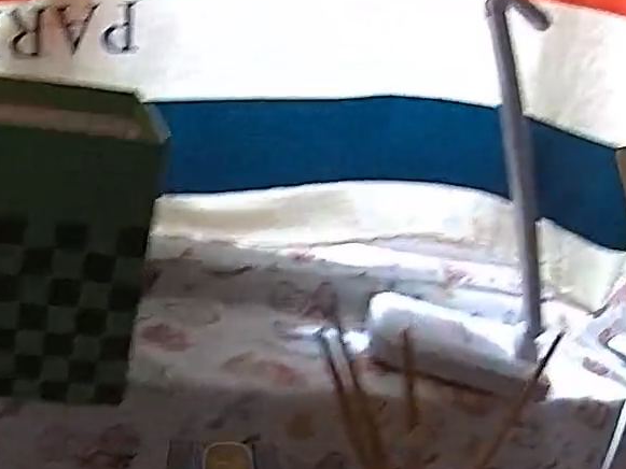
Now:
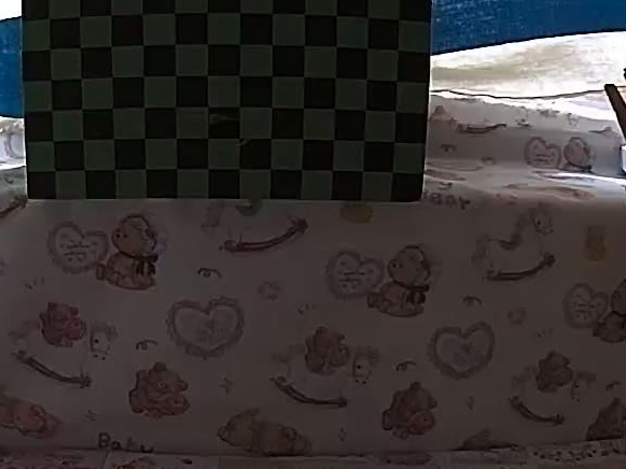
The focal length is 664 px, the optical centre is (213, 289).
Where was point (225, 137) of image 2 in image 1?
out of view
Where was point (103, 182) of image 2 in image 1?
out of view
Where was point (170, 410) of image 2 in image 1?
out of view
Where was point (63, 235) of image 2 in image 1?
out of view
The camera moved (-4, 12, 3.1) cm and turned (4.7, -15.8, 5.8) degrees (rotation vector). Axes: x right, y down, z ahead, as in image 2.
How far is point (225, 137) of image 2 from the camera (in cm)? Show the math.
Same point in image 1: out of view, so can't triangulate
Estimated depth ≈ 26.8 cm
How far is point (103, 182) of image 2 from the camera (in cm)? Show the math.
Same point in image 1: out of view, so can't triangulate
Estimated depth ≈ 27.5 cm
